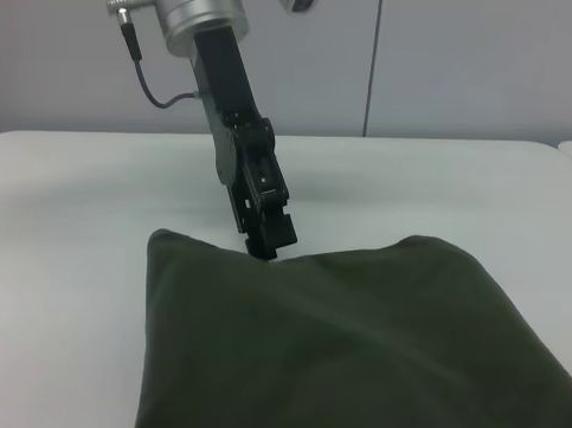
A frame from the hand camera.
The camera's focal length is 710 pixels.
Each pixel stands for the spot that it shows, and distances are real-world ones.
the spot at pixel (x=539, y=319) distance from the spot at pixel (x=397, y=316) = 9.5 centimeters
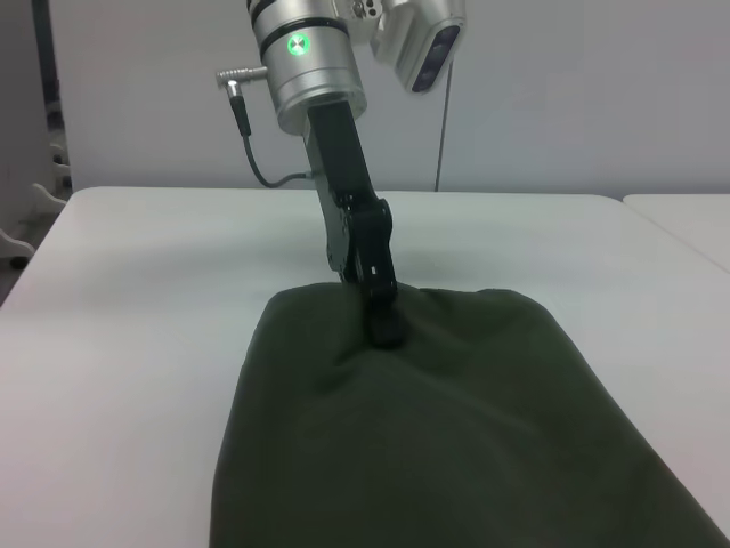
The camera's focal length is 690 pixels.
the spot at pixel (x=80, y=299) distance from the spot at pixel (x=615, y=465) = 36.7 centimeters
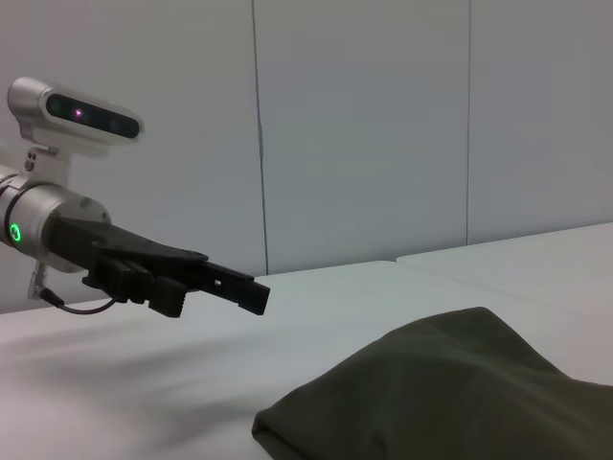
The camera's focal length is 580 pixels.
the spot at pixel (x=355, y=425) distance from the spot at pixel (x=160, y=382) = 19.5 centimeters
